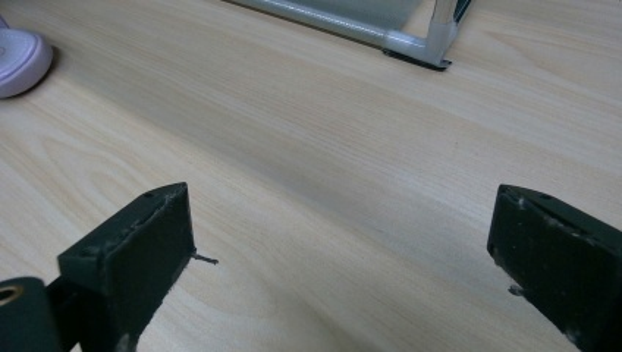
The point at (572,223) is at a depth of 0.067 m.
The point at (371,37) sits 0.193 m from the camera.
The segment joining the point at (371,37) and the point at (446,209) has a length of 0.113 m.
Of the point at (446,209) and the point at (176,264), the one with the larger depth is the point at (446,209).
